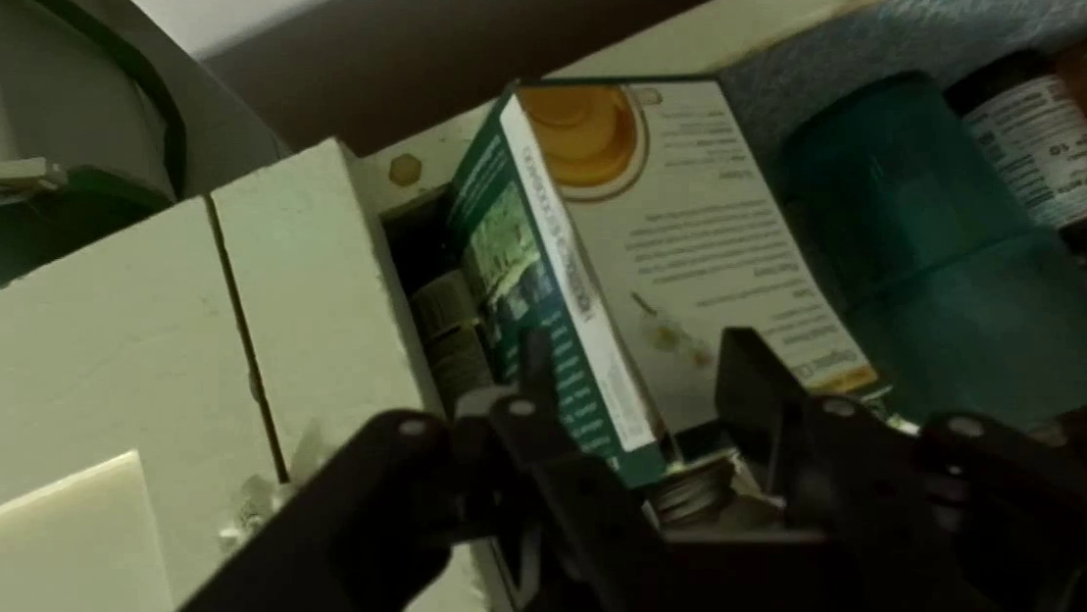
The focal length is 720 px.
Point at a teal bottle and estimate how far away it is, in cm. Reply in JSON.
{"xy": [942, 246], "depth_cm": 26.9}
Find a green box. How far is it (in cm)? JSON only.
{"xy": [697, 207], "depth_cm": 20.2}
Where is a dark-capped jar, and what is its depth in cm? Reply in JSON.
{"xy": [1040, 137], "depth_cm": 31.0}
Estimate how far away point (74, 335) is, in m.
0.233
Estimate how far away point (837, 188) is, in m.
0.298
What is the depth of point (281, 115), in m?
0.340
